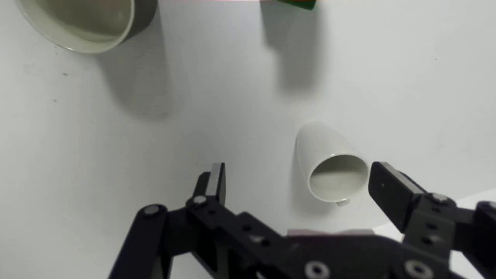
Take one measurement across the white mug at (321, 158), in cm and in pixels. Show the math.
True size: about 10.7 cm
Edges: (298, 133), (355, 194)
Size in the image = sqrt((355 - 298)^2 + (194 - 133)^2) = 83 px
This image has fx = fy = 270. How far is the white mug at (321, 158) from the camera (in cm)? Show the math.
Depth = focal length * true size / size in the image = 270 * 10.7 / 83 = 34.8 cm
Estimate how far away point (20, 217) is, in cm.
42.4
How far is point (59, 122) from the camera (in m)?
0.349
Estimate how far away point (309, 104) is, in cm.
36.0
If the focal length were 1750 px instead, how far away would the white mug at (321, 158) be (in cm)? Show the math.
Depth = focal length * true size / size in the image = 1750 * 10.7 / 83 = 225.6 cm
